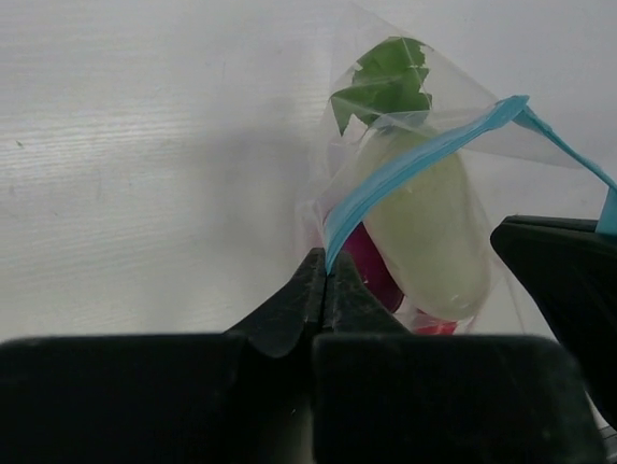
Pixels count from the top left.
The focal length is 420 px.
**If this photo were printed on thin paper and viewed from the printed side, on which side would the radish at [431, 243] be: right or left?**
right

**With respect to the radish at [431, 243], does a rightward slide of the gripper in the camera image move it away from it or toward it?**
toward it

